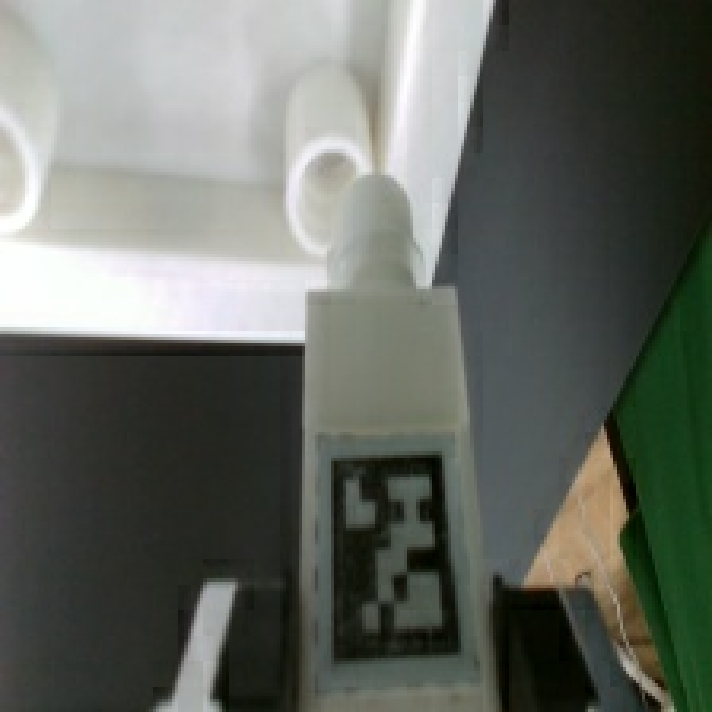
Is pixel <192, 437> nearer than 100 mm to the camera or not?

No

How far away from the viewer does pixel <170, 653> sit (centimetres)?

I'd estimate 39.7 cm.

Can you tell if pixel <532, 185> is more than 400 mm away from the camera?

No

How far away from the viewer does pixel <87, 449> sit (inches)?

10.9 in.

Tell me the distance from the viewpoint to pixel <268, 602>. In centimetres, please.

Looks like 7.4 cm.

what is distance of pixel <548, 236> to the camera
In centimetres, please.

I'd estimate 24.2 cm.

